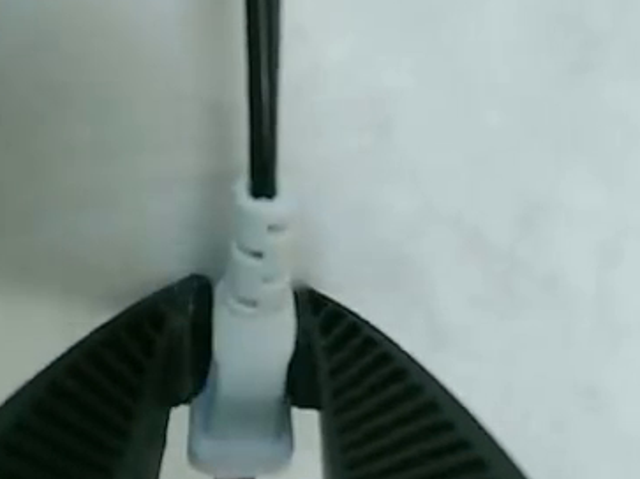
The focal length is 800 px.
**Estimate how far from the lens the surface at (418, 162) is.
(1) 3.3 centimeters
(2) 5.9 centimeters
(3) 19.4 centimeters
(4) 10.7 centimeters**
(4)

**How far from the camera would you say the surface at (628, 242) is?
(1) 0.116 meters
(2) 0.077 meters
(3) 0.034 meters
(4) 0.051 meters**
(1)

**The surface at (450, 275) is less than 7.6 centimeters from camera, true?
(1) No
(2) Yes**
(1)

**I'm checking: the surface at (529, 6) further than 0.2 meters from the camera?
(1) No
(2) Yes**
(1)

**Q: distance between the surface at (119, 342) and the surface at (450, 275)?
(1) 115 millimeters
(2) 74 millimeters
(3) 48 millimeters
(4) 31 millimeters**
(3)

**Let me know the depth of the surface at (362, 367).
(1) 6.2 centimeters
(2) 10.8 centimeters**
(2)

